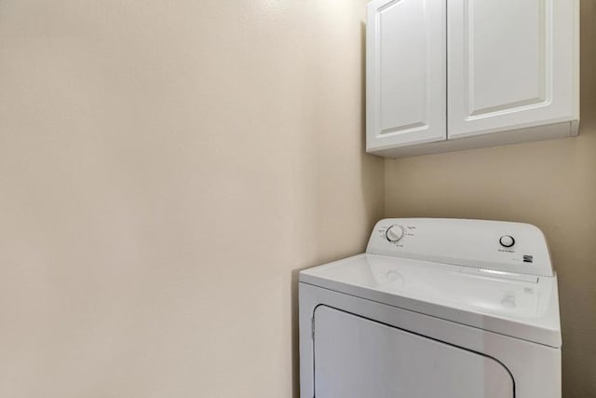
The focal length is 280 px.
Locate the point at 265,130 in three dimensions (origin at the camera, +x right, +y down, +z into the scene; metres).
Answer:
(-0.12, -0.25, 1.03)

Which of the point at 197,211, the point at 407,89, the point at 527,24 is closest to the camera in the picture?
the point at 197,211

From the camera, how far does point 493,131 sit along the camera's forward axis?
1.09 metres

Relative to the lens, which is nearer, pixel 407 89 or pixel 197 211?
pixel 197 211

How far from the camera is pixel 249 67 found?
977mm

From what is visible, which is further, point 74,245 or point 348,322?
point 348,322

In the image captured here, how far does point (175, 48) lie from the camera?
31.4 inches

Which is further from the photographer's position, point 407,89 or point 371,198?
point 371,198

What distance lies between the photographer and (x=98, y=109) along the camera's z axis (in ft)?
2.18

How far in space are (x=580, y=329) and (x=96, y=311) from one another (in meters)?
1.73

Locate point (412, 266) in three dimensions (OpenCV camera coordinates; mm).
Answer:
(490, 288, 1213)

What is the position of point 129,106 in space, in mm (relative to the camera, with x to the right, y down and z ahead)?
(-424, -233, 713)

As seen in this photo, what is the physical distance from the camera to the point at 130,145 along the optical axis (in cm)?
72

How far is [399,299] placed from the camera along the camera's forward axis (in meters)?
0.82

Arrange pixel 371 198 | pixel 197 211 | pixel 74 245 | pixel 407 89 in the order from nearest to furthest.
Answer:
pixel 74 245
pixel 197 211
pixel 407 89
pixel 371 198

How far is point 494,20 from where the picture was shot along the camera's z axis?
3.47 feet

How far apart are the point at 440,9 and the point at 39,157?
146cm

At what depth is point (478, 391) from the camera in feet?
2.28

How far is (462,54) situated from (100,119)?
4.19 feet

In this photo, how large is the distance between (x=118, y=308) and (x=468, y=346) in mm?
877

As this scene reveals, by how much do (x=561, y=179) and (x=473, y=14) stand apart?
2.53ft

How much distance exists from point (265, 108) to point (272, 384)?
102cm

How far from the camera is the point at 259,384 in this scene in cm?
100
